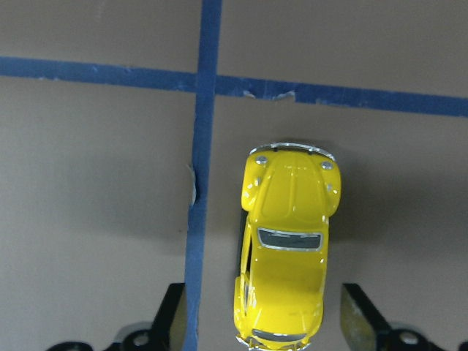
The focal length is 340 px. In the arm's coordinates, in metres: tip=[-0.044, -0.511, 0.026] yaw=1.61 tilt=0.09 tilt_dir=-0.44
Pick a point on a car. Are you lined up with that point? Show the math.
Car: at (291, 186)
Spot straight below the gripper: (262, 298)
Gap right in the picture ≈ 0.014 m
Gap up in the picture ≈ 0.051 m
Picture right, in the arm's axes = (cos(yaw), sin(yaw)) = (cos(1.61), sin(1.61)) = (-0.039, 0.999)
Picture up, in the arm's axes = (-sin(yaw), cos(yaw)) = (-0.999, -0.039)
Move = gap right * picture right + gap up * picture up = 0.014 * (-0.039, 0.999) + 0.051 * (-0.999, -0.039) = (-0.051, 0.012) m
Target = tip + move = (-0.044, -0.511) + (-0.051, 0.012) = (-0.095, -0.499) m
Length of the move = sqrt((-0.051)^2 + 0.012^2) = 0.052 m
Lined up (within 0.02 m)? 0.052 >= 0.02, so no
